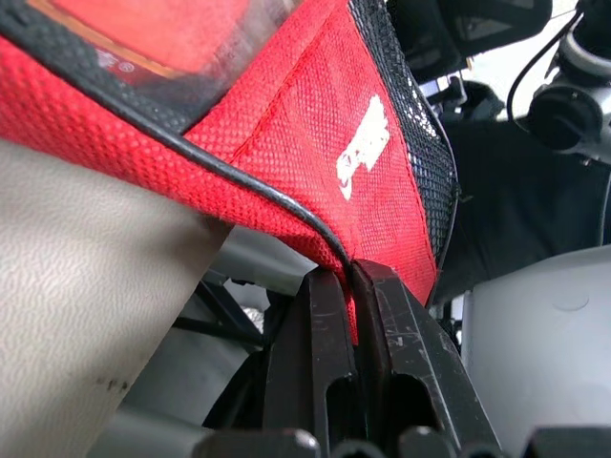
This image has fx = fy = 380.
> How far is the surface at x=451, y=226 from me, looking through this camera?
Around 20.7 cm.
> the depth at the surface at x=412, y=257?
Around 15.7 cm.
> Find the distance between the surface at x=277, y=364 and the camera.
Around 6.4 cm.
> Checking: how far is the surface at x=287, y=133 from my camera right now?
Around 7.6 cm.
> Which is at less depth: the surface at x=79, y=377 or the surface at x=341, y=281?
The surface at x=79, y=377.
> Is the gap between the camera and the surface at x=347, y=109 smaller than 8 cm? (Y/N)
N.
